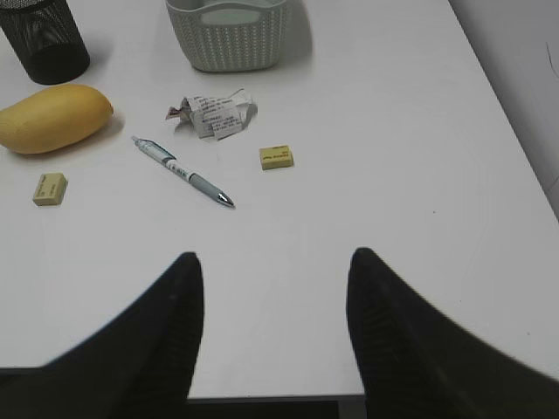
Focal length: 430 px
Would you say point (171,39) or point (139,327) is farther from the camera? point (171,39)
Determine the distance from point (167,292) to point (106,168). approximately 0.392 m
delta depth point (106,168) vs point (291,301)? approximately 0.094 m
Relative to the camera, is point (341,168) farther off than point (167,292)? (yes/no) yes
